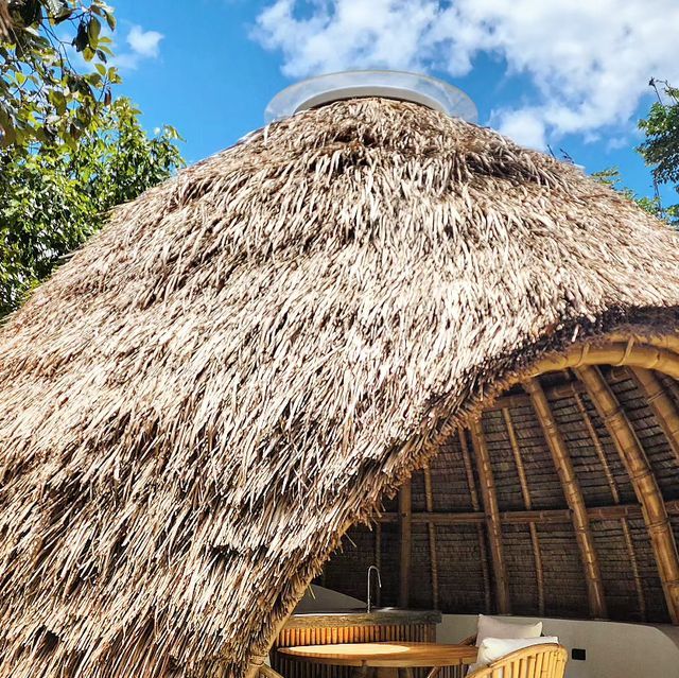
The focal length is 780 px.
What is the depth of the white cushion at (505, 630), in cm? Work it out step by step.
Endpoints: (477, 630), (542, 634)
Actual span: about 38.3 cm
Span in the image = sqrt((542 - 477)^2 + (634 - 630)^2) = 65 px
Distance = focal length * actual span / span in the image = 780 * 38.3 / 65 = 459.6 cm
